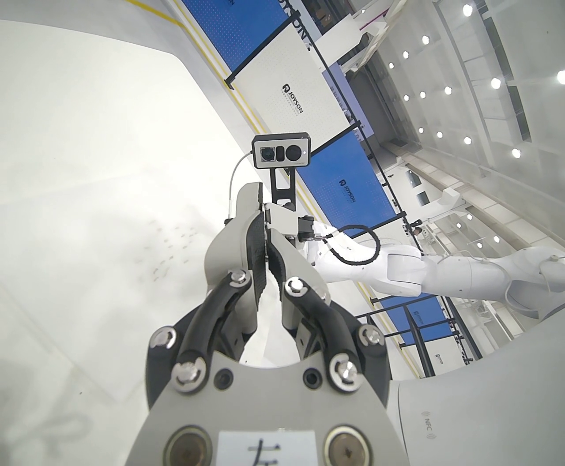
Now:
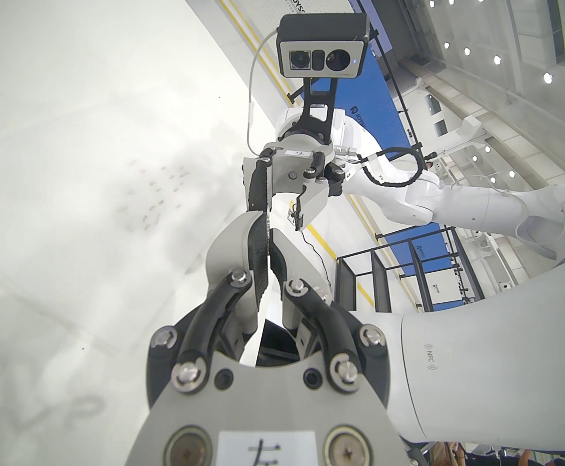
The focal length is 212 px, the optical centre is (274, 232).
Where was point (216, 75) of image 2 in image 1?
[227, 155]
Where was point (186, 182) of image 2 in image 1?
[194, 240]
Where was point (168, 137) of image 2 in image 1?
[184, 202]
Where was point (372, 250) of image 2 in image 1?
[368, 315]
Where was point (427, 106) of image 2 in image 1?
[408, 180]
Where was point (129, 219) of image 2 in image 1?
[142, 270]
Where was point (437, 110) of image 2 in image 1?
[417, 183]
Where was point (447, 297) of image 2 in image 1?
[450, 367]
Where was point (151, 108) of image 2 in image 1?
[173, 179]
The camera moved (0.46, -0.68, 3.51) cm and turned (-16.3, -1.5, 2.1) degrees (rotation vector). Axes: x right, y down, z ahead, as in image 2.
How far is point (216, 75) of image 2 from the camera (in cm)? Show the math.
Match in image 1: (227, 155)
Lens distortion: too large to triangulate
Depth by eye: about 43.8 cm
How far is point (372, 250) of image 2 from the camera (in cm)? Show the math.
Match in image 1: (368, 315)
Lens distortion: small
Corrected for the turn = (368, 315) rotated by (16.3, 1.5, -2.1) degrees = (370, 248)
Shift in x = 370 - 372 = -2 px, too small to triangulate
Depth by eye: about 212.2 cm
